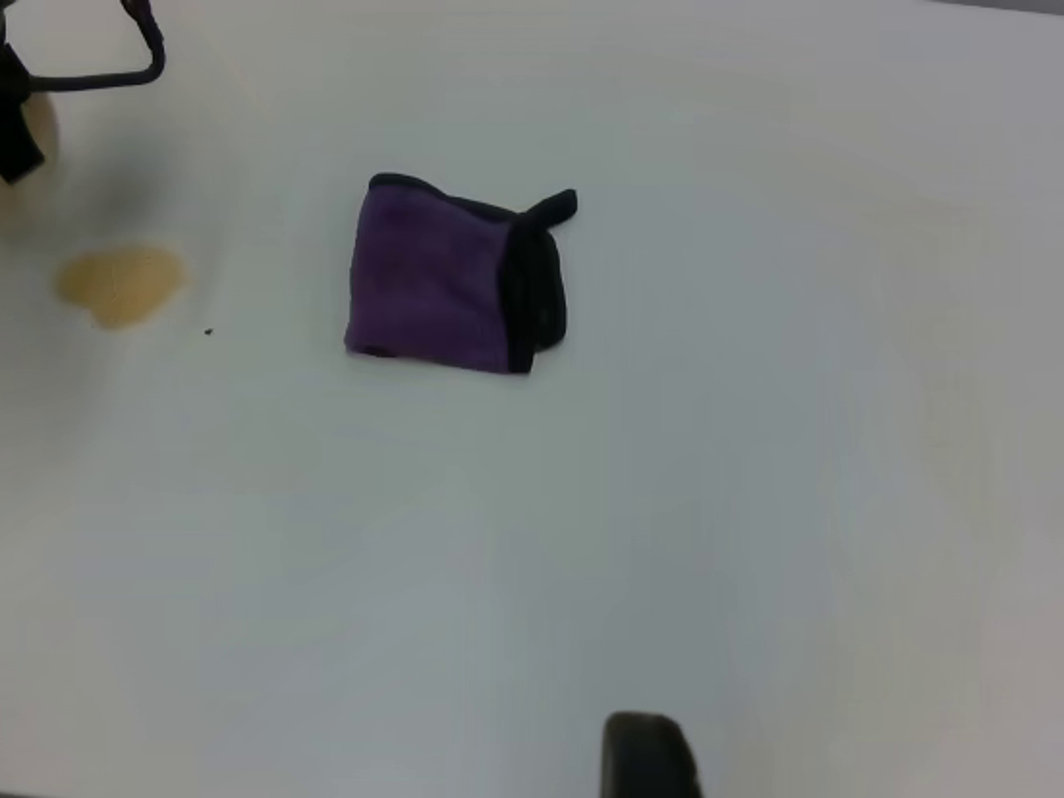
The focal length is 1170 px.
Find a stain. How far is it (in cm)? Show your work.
Pixel: (122, 285)
Opposite edges: (61, 297), (185, 278)
Span in the image = sqrt((185 - 61)^2 + (297 - 278)^2) = 125 px
Actual span: about 6.3 cm
Depth = focal length * actual span / span in the image = 1170 * 6.3 / 125 = 59.0 cm
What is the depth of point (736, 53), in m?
0.72
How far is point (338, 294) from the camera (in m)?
0.61
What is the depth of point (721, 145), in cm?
68.0
